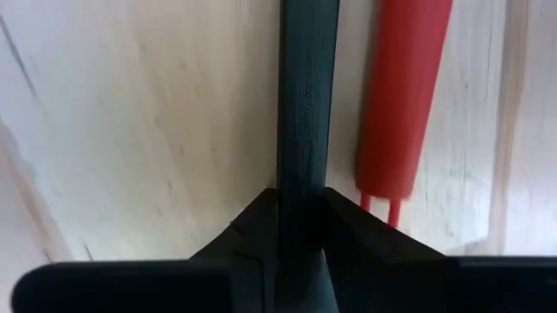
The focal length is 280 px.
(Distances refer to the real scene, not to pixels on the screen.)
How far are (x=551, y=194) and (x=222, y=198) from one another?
15.9 centimetres

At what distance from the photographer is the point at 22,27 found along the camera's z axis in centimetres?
7.8

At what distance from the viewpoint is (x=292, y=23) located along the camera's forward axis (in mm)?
84

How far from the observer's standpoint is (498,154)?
12.5 centimetres

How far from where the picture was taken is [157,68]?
0.088 m

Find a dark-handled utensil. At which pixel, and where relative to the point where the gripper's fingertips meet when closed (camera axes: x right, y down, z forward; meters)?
(303, 103), offset (-0.002, -0.035, -0.020)

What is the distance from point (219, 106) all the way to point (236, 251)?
52mm

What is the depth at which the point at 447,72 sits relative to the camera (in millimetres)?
108

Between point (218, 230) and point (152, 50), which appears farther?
point (218, 230)

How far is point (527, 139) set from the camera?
12.6 cm

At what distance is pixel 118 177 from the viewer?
0.096 m

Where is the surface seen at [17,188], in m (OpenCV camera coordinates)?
(-0.082, 0.010, 0.089)

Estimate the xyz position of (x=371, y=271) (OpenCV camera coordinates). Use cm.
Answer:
(2.1, 2.6, 6.4)

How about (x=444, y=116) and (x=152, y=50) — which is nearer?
(x=152, y=50)

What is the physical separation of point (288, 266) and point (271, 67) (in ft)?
0.222

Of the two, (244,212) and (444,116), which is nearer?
(244,212)

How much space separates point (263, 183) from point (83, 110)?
0.206ft

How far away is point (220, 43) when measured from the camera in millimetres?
90
